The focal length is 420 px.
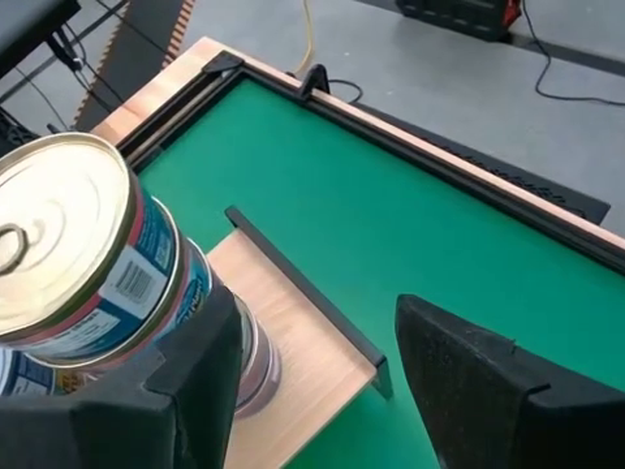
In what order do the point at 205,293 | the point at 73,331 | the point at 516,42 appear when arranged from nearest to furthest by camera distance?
1. the point at 73,331
2. the point at 205,293
3. the point at 516,42

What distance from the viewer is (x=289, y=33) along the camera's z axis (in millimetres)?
2333

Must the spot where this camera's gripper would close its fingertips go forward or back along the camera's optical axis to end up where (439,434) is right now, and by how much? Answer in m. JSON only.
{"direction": "back", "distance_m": 0.025}

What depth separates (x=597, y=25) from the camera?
1.94 metres

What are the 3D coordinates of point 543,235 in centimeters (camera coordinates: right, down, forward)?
(27.9, 0.1, 53.0)

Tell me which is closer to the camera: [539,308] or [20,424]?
[20,424]

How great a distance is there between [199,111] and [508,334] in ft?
2.00

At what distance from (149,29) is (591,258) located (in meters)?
2.79

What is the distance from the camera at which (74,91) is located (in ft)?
7.19

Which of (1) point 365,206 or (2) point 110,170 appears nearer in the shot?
(2) point 110,170

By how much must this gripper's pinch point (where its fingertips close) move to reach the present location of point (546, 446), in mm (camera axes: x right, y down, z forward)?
(27, 8, -54)

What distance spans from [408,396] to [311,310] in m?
0.18

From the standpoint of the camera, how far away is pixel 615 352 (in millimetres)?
450

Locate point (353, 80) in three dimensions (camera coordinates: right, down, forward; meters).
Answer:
(0.194, -0.742, 2.057)

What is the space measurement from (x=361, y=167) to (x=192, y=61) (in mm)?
450

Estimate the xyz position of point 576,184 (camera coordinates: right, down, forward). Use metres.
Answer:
(0.932, -0.178, 1.559)

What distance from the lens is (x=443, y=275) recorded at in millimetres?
530

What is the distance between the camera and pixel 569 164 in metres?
1.60

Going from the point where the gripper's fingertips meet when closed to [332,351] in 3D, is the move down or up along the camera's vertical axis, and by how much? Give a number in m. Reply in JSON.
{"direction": "down", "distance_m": 0.078}

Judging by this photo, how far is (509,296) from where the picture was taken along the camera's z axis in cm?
50.1

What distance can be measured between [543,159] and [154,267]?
176.5 centimetres

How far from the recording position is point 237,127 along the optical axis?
2.415 feet

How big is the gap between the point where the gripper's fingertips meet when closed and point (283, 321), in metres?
0.27

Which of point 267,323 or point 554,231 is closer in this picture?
point 267,323

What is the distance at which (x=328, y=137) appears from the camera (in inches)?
26.74

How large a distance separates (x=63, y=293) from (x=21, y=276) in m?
0.02

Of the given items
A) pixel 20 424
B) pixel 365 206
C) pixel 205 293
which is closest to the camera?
pixel 20 424
